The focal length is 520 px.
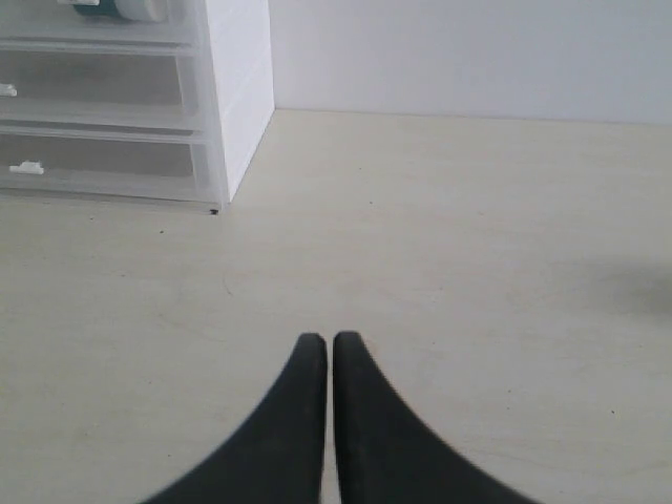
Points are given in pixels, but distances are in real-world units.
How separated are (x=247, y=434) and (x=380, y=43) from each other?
60.4cm

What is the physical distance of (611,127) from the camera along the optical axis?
2.132 feet

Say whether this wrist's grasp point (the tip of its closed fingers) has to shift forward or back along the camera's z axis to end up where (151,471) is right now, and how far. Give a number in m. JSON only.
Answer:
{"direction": "forward", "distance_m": 0.158}

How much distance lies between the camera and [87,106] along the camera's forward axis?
0.447 metres

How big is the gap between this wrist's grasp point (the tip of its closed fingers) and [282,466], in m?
0.054

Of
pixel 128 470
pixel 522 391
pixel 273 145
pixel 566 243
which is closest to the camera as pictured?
pixel 128 470

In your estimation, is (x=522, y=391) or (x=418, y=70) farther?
(x=418, y=70)

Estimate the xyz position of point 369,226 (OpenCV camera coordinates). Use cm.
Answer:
(3.1, -0.4, 46.8)

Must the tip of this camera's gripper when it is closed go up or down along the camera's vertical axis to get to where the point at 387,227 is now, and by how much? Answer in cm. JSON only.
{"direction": "up", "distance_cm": 3.5}

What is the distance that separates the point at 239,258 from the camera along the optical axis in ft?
1.401

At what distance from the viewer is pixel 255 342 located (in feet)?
1.160

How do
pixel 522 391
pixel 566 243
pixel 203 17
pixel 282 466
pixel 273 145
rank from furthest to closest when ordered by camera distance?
1. pixel 273 145
2. pixel 566 243
3. pixel 203 17
4. pixel 522 391
5. pixel 282 466

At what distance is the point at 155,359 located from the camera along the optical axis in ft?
1.116

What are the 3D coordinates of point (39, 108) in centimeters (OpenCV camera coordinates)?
(-25.3, -10.5, 44.8)

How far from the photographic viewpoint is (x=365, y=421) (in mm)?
79

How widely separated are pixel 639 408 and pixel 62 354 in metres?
0.365

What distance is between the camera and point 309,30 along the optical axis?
2.034ft

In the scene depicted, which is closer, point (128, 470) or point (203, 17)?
point (128, 470)

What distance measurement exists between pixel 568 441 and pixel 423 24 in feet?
1.547

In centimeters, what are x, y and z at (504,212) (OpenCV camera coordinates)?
(16.1, -1.7, 49.1)

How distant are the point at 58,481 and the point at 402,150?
44.9 centimetres

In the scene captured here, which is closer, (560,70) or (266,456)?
(266,456)

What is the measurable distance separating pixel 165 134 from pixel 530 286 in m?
0.328

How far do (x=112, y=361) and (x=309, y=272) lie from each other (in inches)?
6.05

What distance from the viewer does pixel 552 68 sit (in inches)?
24.29

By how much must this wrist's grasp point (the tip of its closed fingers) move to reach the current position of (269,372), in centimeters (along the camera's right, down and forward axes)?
(-4.1, 5.9, 21.3)

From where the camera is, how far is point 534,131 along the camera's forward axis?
25.11 inches
